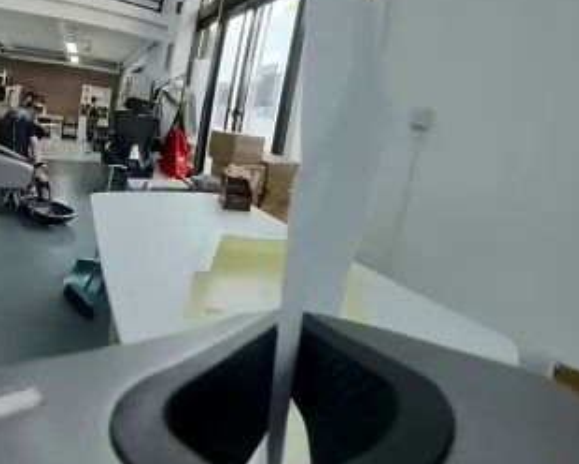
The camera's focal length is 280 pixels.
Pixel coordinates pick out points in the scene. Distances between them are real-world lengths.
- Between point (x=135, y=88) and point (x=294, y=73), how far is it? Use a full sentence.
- distance from point (x=294, y=73) to point (x=135, y=88) is roughly 4.16 meters
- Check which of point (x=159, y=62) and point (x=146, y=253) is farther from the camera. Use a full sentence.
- Seen from the camera, of point (x=159, y=62) and point (x=146, y=253) the further one is point (x=159, y=62).
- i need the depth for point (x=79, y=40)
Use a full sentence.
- The image puts point (x=79, y=40) at a depth of 4.35 meters.
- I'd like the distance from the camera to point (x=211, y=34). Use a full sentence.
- The distance from the camera to point (x=211, y=34) is 3.34 meters.
